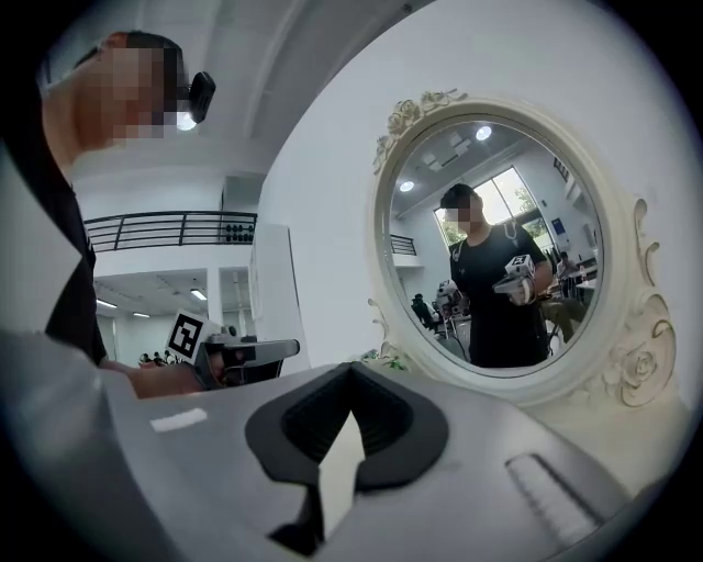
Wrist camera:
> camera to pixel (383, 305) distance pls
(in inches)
Approx. 17.0 in.
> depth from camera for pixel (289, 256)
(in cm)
Approx. 118.9 cm.
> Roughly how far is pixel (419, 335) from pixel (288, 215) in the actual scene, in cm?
Approx. 128.9 cm.
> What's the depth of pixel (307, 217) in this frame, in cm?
Approx. 89.8 cm.
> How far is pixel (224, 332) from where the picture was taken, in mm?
Approx. 217 mm.
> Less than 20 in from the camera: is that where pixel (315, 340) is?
No.
